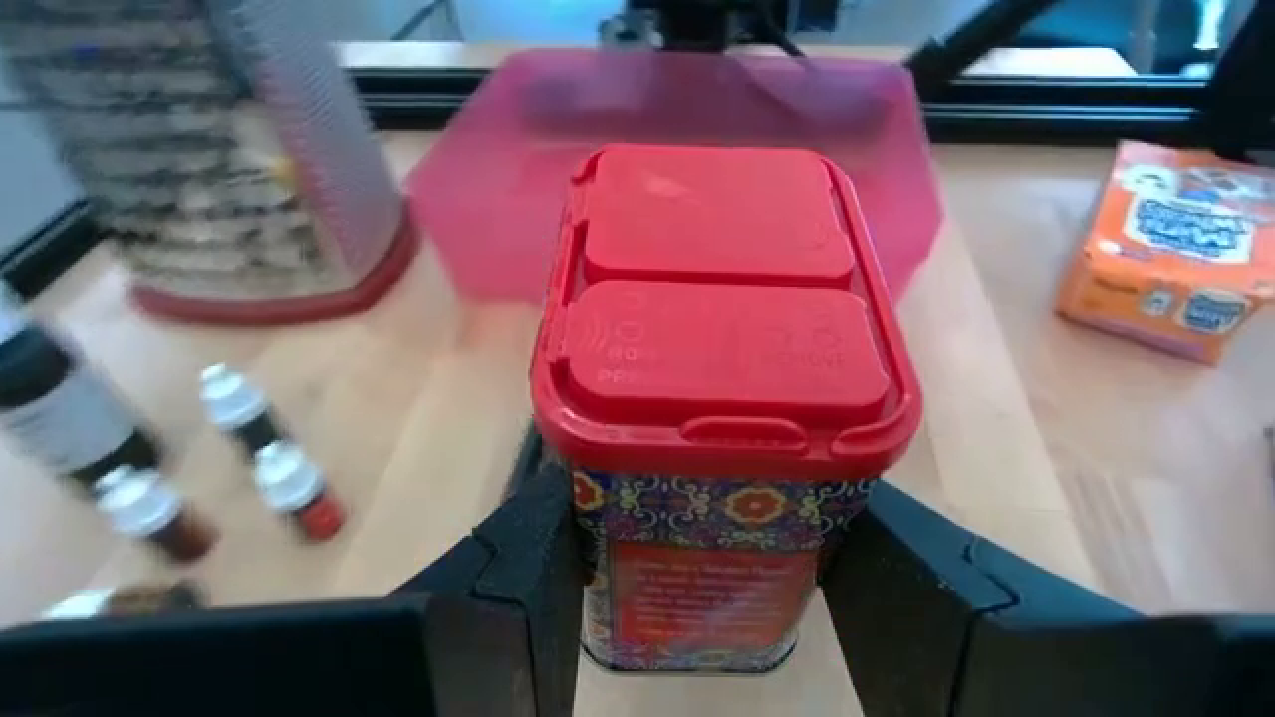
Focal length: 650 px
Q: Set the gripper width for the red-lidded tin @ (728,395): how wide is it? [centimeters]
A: 4
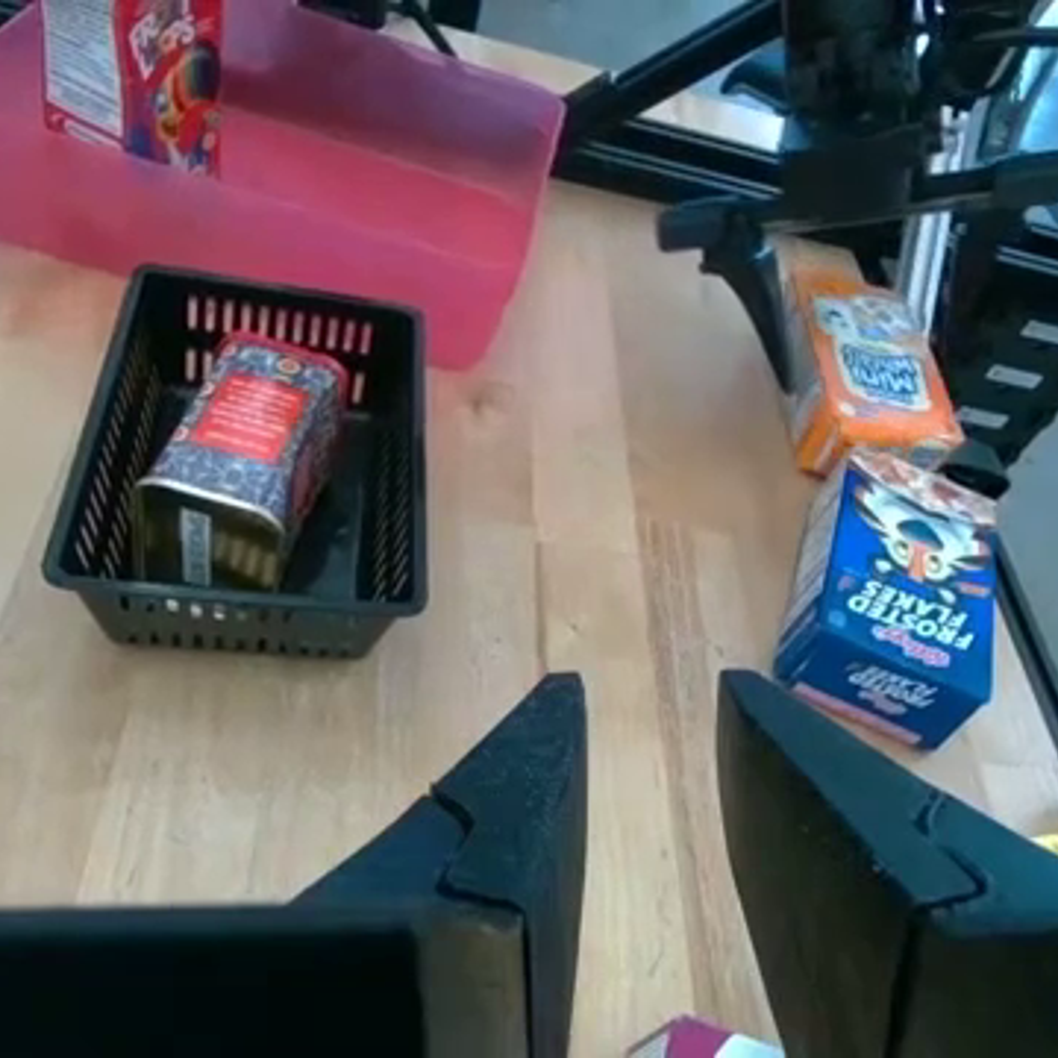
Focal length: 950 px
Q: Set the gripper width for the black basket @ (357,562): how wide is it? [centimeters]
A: 11
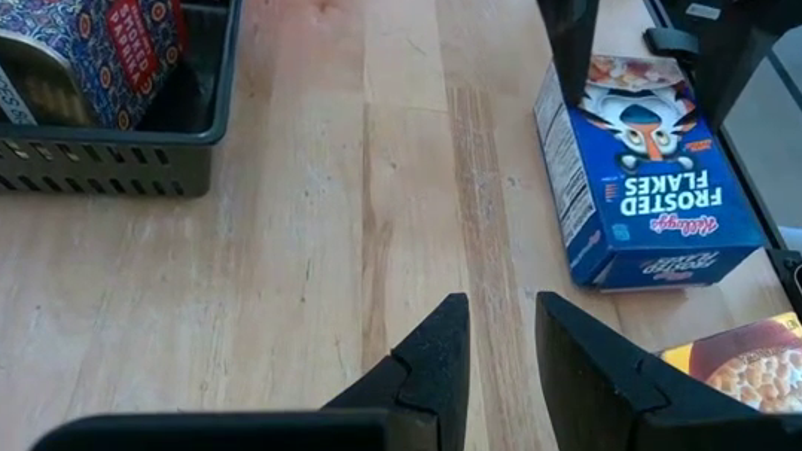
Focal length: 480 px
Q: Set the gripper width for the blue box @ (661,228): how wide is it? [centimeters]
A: 8
